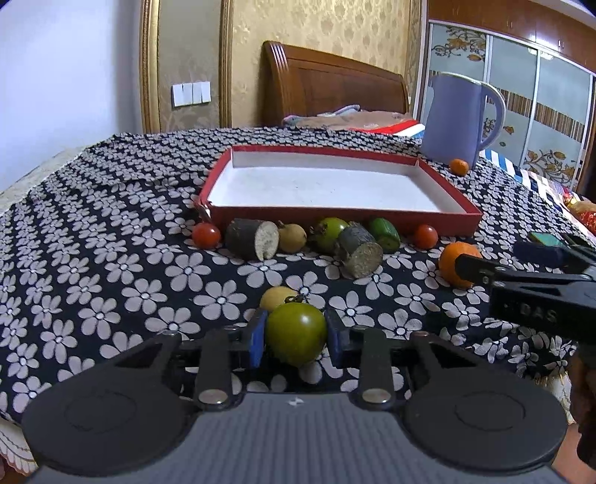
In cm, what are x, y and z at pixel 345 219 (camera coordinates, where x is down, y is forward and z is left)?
(-2.7, 26.6, -4.9)

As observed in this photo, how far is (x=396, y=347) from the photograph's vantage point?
0.299 feet

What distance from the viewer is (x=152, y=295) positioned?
192 mm

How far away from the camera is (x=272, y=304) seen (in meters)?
0.17

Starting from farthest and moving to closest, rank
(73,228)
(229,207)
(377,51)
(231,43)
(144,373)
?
(377,51)
(231,43)
(73,228)
(229,207)
(144,373)

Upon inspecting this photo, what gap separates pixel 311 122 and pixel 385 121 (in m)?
0.63

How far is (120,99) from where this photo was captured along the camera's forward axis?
31.38 inches

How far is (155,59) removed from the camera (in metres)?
0.75

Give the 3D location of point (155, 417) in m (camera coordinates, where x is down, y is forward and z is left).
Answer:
(0.038, 0.048, 0.031)

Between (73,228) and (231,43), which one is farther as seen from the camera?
(231,43)

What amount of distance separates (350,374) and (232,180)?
30.6cm

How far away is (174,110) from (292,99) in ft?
1.98

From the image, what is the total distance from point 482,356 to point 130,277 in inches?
10.83

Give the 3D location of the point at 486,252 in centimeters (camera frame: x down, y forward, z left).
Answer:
(0.6, 26.4, -21.8)

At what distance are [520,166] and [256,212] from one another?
3.70 m

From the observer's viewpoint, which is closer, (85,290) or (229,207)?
(85,290)

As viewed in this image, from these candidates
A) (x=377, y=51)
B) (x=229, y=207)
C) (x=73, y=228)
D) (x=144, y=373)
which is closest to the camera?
(x=144, y=373)

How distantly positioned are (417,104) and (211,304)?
3528mm

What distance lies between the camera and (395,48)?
201.7 centimetres

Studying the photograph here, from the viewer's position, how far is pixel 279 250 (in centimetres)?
25.9

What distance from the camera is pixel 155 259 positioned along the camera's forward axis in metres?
0.22

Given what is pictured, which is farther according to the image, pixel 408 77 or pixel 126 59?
pixel 408 77

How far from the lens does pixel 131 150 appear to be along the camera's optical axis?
53.7 centimetres
